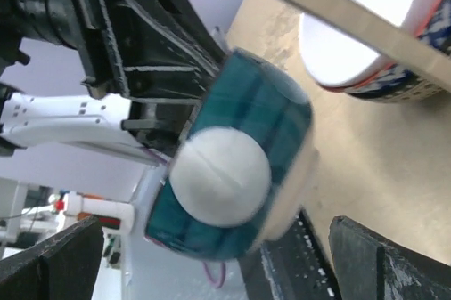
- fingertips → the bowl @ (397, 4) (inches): 6.0
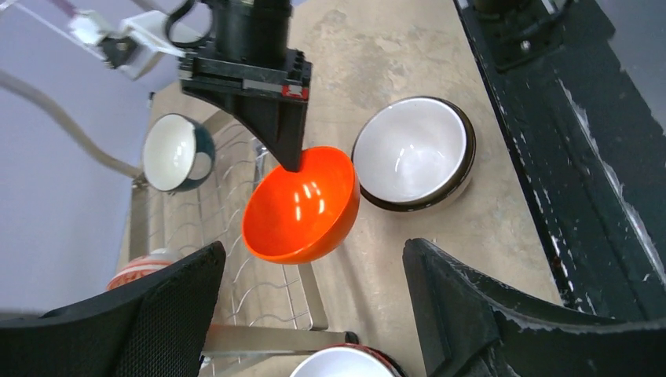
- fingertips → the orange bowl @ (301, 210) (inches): 6.9
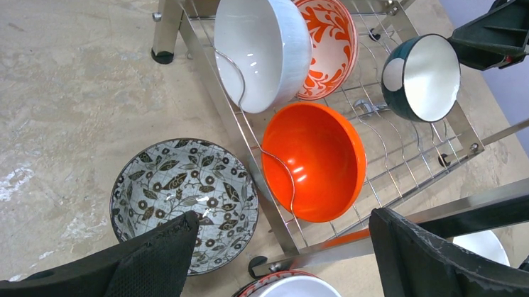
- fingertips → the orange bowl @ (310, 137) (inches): 6.1
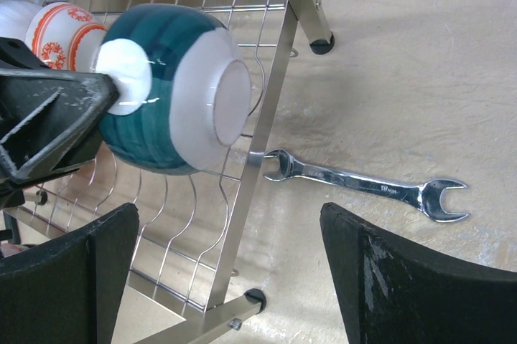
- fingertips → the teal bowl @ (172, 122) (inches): 2.3
